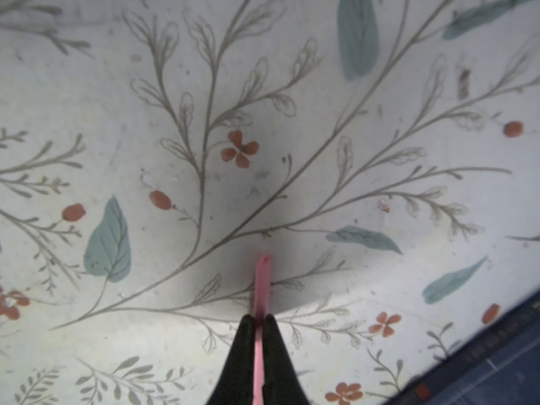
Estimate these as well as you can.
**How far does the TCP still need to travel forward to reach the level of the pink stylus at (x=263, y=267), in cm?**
About 0.9 centimeters

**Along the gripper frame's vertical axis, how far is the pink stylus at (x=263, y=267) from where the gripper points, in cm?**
Up: 2.3 centimeters

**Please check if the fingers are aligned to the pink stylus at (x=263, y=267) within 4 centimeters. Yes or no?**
Yes

